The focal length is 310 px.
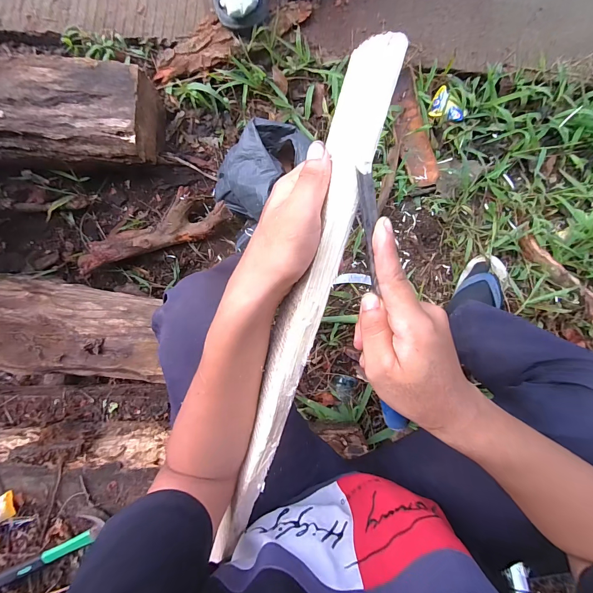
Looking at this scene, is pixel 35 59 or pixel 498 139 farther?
pixel 498 139

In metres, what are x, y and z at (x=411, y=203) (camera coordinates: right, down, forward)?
(0.290, -0.234, 0.788)

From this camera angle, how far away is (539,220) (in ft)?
2.632

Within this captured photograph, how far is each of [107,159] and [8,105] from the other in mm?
220

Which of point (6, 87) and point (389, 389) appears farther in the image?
point (6, 87)

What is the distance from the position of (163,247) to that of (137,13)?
59.9 cm

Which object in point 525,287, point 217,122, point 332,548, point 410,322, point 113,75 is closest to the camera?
point 410,322

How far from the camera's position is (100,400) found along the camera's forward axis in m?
0.702

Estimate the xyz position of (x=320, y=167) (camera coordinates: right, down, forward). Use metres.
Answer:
(0.016, -0.088, 0.214)

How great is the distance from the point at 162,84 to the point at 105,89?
0.598 feet

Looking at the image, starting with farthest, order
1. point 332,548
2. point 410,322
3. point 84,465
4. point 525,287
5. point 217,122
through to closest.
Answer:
point 217,122 → point 525,287 → point 84,465 → point 332,548 → point 410,322

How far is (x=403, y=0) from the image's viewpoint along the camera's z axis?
0.786 metres

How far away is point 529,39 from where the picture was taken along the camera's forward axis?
2.560 feet

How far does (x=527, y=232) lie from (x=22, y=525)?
1.198m

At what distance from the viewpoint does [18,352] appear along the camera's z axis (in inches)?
25.72

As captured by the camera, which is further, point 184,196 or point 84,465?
point 184,196

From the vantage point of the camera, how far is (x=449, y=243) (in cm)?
74.9

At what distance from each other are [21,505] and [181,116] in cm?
91.5

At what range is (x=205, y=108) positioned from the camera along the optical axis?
32.71 inches

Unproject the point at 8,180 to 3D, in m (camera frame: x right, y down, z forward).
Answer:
(-0.711, -0.286, 0.772)

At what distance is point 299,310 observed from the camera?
0.793 feet

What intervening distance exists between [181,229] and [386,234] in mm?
648

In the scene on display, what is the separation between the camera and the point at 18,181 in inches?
30.41
